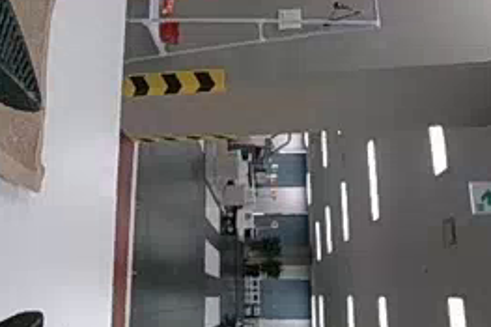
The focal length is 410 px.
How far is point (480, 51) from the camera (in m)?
2.03
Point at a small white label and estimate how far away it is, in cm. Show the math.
Location: (488, 191)
Endpoints: (489, 182), (489, 213)
Apparent size = 213 - 182 = 31 px
Actual size ≈ 22.1 cm
Distance from the camera = focal length × actual size / apparent size = 410 × 22.1 / 31 = 292.3 cm
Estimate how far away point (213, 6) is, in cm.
236.7
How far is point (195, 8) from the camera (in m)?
2.38
